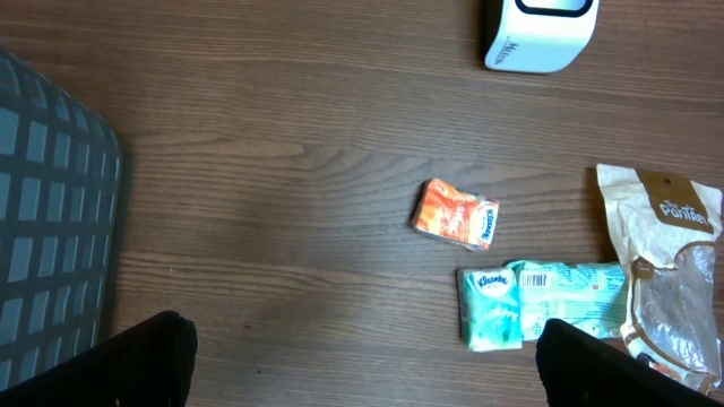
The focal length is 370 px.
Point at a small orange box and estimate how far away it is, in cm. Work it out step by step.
Position in the image: (456, 215)
Edges: (421, 202), (494, 229)
Size in pixels = √((494 - 421)² + (229 - 202)²) = 78 px
Real size ≈ 7.5 cm
Distance = focal length × real size / size in pixels = 370 × 7.5 / 78 = 35.6 cm
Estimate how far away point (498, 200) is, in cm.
38.3
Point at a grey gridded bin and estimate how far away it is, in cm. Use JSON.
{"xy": [59, 143], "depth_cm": 23.9}
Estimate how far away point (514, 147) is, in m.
0.39
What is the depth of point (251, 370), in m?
0.35
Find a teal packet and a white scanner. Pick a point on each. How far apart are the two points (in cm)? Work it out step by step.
Teal packet: pixel (487, 286), depth ≈ 34.6 cm
White scanner: pixel (541, 35), depth ≈ 33.8 cm
Difference across the image ≈ 23.9 cm
Depth difference = 34.6 - 33.8 = 0.8 cm
Total distance = √(difference across the image² + depth difference²) = √(23.9² + 0.8²) = 23.9 cm
